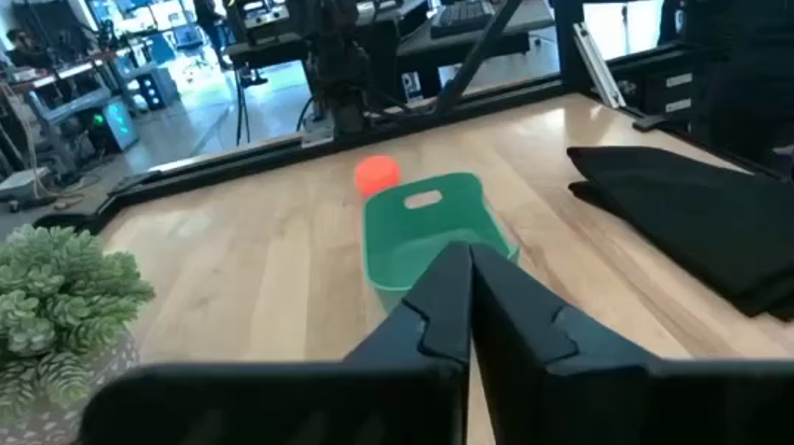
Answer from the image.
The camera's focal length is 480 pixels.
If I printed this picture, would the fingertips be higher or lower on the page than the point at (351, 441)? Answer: In the picture, the fingertips appear higher than the point at (351, 441).
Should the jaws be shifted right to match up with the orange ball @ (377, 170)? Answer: No
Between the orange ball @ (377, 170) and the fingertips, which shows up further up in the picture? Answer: In the picture, the orange ball @ (377, 170) appears further up.
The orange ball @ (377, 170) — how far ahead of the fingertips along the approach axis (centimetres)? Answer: 41.5 centimetres or so.
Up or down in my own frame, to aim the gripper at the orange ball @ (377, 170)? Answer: The gripper should go down.
